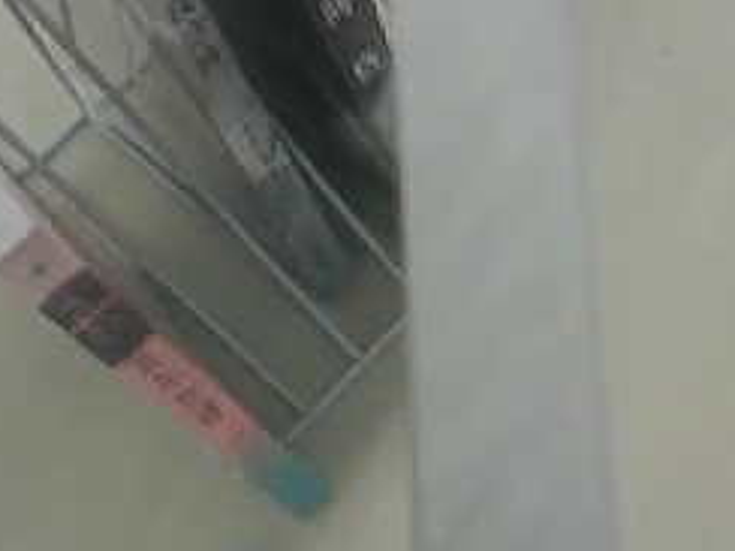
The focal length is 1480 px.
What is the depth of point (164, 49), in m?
0.444
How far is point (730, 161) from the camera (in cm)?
57.6
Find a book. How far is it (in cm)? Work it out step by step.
Location: (76, 293)
Edges: (6, 281), (59, 227)
Apparent span = sqrt((59 - 6)^2 + (281 - 227)^2) = 76 px
Real span: about 1.9 cm
Depth = focal length * real span / apparent span = 1480 * 1.9 / 76 = 37.0 cm
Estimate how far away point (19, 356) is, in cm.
62.4
